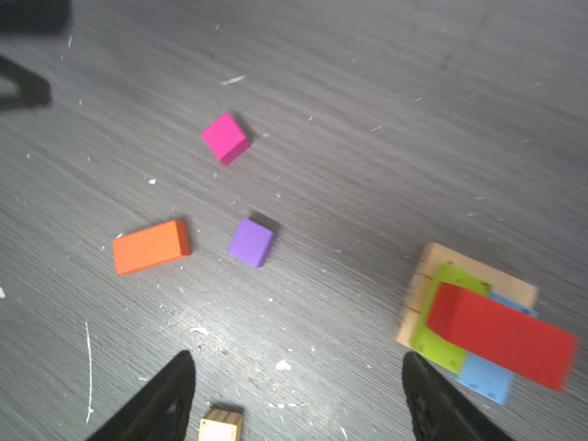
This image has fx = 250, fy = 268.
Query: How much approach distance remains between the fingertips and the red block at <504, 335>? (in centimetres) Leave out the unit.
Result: 2.7
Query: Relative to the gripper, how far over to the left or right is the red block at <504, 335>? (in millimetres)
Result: 107 to the right
